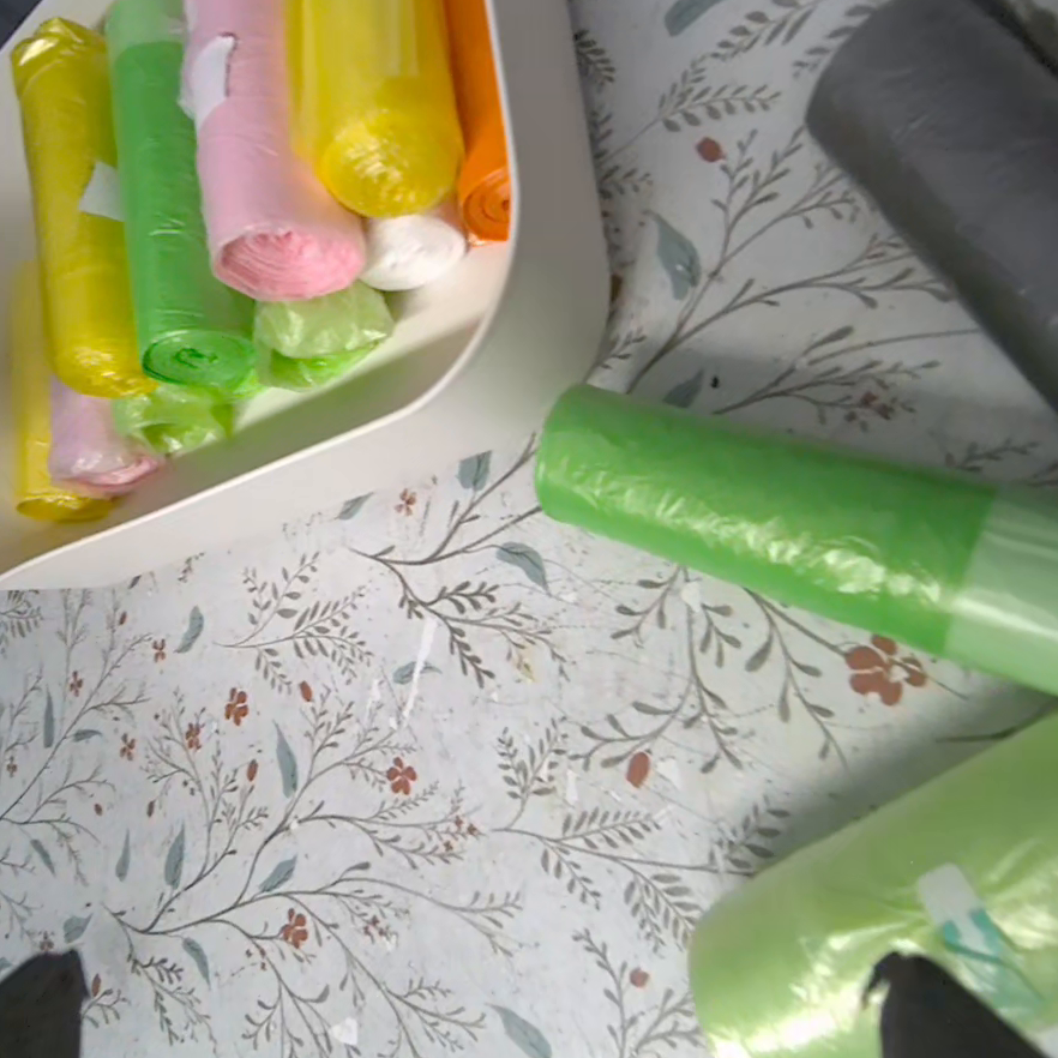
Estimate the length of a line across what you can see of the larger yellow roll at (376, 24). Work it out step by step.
True span ≈ 5.1 cm
Opposite edges: (289, 30), (442, 20)
Span in the image = √((442 - 289)² + (30 - 20)²) = 153 px
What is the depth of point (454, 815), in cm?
30.4
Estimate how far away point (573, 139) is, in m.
0.255
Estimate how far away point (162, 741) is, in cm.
41.6
